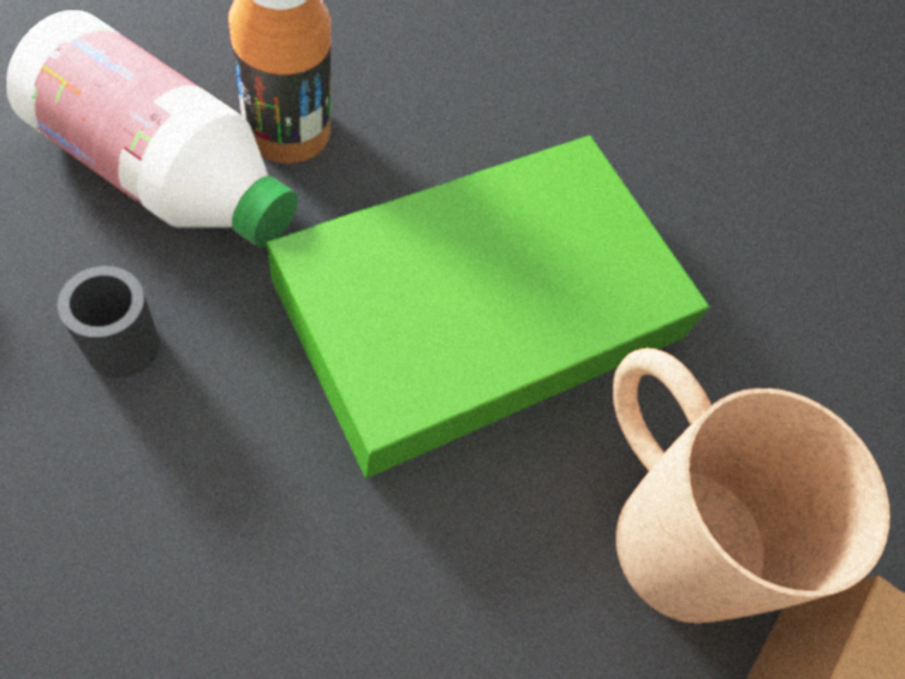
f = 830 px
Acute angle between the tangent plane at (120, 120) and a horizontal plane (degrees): 33
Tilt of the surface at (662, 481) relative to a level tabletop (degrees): 88
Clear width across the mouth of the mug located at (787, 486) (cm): 7
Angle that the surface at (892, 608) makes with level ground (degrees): 0
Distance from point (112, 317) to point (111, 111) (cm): 9
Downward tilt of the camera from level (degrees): 62
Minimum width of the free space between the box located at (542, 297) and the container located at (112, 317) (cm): 6
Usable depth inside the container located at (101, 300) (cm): 4
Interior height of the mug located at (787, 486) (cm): 8
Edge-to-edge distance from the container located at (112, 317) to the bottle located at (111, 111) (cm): 4
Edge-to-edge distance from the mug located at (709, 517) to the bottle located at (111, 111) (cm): 16
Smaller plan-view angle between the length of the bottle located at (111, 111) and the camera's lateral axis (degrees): 35
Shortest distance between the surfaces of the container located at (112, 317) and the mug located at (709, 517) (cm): 20
